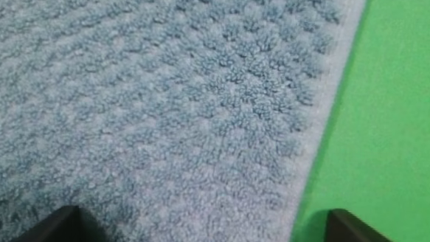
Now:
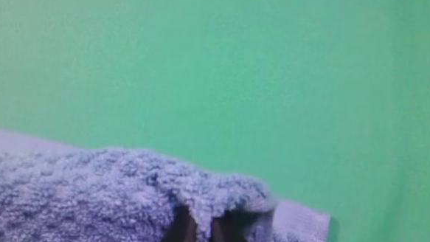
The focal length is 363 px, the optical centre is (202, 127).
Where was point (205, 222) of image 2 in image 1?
moved
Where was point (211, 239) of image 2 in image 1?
on the gripper
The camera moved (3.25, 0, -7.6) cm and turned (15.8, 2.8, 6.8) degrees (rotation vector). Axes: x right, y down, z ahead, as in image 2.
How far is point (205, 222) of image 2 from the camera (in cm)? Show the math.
Same point in image 1: it moved, so can't triangulate
Estimated depth ≈ 10.5 cm
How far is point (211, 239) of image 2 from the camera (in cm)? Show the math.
Same point in image 1: it moves with the camera, so can't triangulate
Estimated depth ≈ 9.8 cm
